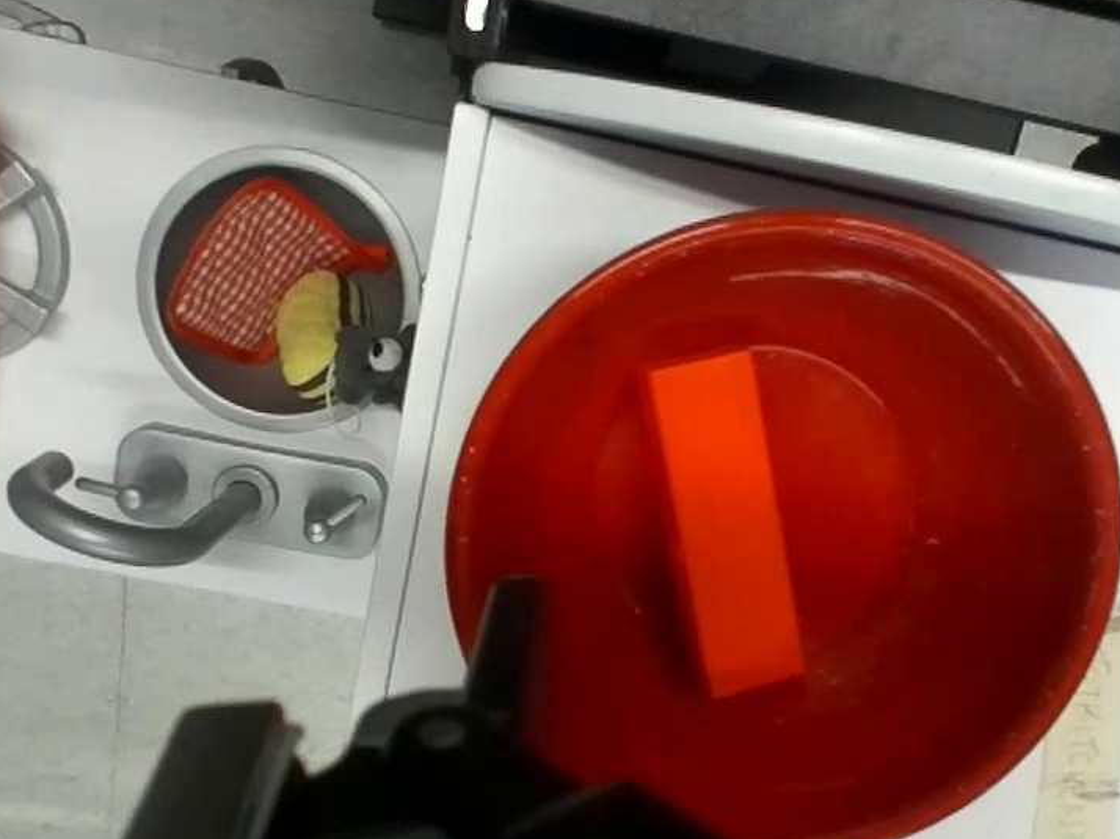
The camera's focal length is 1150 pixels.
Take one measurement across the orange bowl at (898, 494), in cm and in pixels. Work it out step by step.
Real span ≈ 15.5 cm
Edge pixels: (486, 389), (1091, 659)
Apparent span = √((1091 - 486)² + (659 - 389)²) = 663 px
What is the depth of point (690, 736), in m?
0.297
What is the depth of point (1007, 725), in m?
0.277
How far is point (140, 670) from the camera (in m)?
1.189
